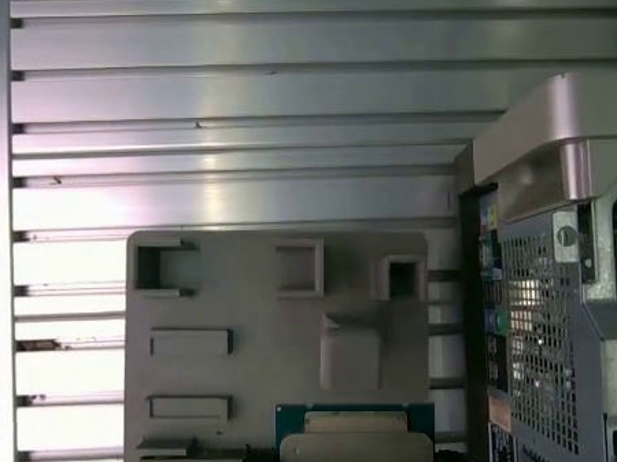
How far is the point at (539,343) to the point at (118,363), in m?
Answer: Around 0.28 metres.
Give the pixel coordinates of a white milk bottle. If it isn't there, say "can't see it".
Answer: can't see it
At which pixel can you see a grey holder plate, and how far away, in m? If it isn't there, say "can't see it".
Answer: (229,381), 0.38 metres
